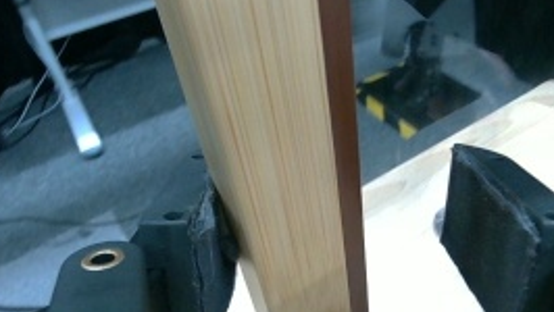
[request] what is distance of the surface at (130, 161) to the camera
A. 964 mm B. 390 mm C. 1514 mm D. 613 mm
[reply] C
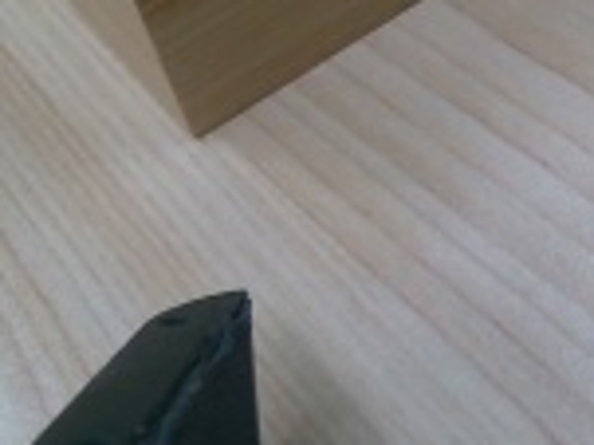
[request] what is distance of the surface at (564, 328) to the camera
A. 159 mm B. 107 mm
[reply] B
